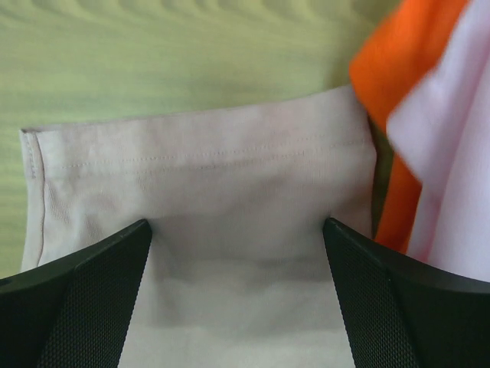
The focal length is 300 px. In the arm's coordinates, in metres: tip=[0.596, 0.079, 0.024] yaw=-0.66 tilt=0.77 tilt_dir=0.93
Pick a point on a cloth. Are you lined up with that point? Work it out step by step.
Cloth: pixel (237, 187)
Going straight down, the gripper lands at: (235, 224)
Offset right in the image ≈ 0.001 m
Offset up in the image ≈ 0.018 m
Image right, in the arm's axes = (cos(yaw), sin(yaw)) = (cos(-0.66), sin(-0.66)) = (0.790, -0.613)
Image up, in the arm's axes = (-sin(yaw), cos(yaw)) = (0.613, 0.790)
Move = offset right * image right + offset up * image up = 0.001 * (0.790, -0.613) + 0.018 * (0.613, 0.790) = (0.012, 0.014) m
Target = tip + move = (0.596, 0.079) + (0.012, 0.014) = (0.608, 0.093) m
Distance to move = sqrt(0.012^2 + 0.014^2) = 0.018 m
Lined up (within 0.02 m)? 0.018 < 0.02, so yes
